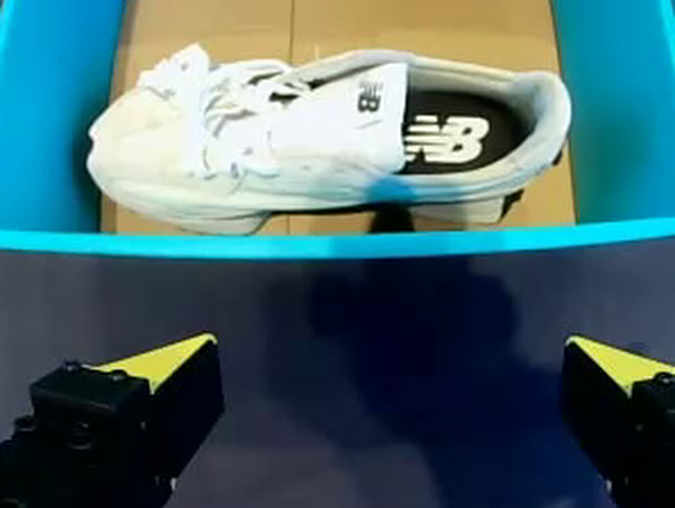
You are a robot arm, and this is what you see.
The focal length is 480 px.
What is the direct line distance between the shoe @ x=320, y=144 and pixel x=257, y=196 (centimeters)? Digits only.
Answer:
5.2
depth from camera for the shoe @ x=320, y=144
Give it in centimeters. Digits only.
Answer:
21.5
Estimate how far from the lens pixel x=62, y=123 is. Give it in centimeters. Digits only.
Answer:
26.7
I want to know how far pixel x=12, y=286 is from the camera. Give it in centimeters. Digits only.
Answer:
33.5
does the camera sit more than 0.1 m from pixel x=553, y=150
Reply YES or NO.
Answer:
YES.
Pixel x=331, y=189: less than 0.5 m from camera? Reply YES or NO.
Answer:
YES.
